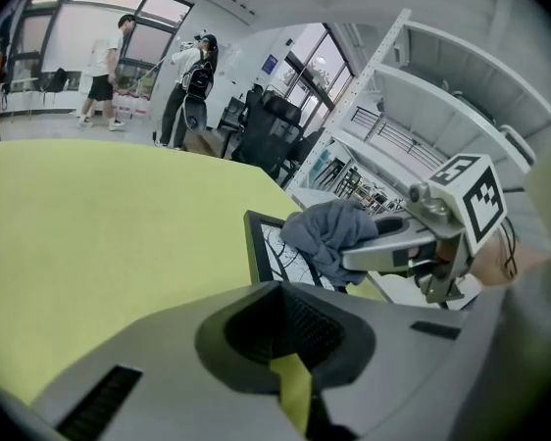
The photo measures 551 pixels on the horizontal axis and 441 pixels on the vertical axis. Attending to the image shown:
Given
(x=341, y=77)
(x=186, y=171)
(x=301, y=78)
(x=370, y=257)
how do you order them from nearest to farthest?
(x=370, y=257)
(x=186, y=171)
(x=301, y=78)
(x=341, y=77)

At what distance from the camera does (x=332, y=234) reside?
14.4 cm

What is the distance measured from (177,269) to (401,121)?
1382 mm

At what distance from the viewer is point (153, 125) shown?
186.9cm

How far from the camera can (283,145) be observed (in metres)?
1.279

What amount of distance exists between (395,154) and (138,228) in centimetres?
650.5

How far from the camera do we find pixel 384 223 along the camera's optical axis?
167mm

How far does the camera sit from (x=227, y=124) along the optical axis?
2964mm

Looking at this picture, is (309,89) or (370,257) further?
(309,89)

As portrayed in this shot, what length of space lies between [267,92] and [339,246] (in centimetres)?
444.1

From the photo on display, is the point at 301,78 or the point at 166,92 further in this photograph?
the point at 301,78

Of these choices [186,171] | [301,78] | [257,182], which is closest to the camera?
[186,171]

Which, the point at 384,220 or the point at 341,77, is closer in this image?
the point at 384,220

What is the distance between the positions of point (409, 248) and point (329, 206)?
88mm

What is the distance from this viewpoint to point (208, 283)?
0.112 m

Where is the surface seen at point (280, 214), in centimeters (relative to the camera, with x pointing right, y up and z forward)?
(1.0, 1.1, 26.5)

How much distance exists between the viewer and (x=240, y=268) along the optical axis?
0.141 metres

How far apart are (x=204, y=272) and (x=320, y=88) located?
6191 millimetres

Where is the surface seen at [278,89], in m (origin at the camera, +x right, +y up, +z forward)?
(0.104, 3.582, 3.199)

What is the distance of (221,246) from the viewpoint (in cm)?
14.7

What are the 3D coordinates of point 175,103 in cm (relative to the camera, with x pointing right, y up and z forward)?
(-134.7, 155.9, 141.6)

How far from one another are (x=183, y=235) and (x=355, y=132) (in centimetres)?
689.9

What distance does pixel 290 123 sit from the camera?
3.968 feet
